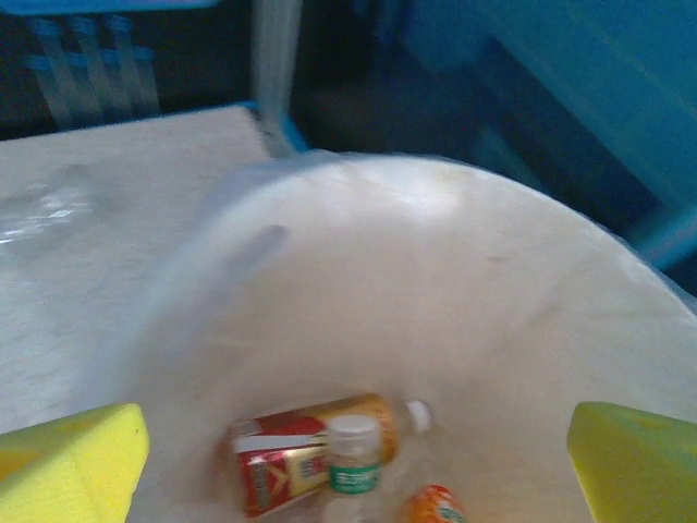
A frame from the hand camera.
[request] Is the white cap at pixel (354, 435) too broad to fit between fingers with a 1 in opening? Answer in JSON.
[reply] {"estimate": true}
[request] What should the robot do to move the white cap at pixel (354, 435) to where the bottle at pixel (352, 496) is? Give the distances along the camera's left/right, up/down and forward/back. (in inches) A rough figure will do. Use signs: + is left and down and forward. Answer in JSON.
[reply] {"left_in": 0, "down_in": 2, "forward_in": 0}
